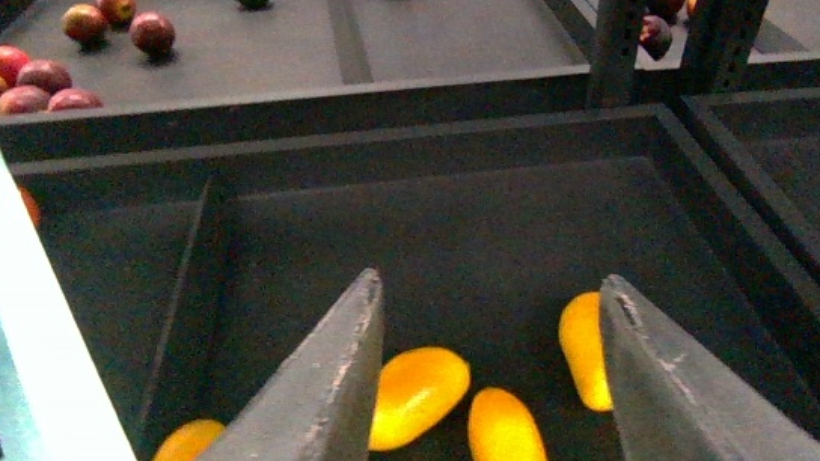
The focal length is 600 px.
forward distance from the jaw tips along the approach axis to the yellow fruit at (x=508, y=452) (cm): 21.5
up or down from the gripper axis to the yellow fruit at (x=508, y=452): down
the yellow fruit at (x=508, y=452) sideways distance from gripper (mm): right 47
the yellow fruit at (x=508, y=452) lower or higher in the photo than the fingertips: lower
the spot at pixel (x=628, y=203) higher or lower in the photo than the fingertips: higher
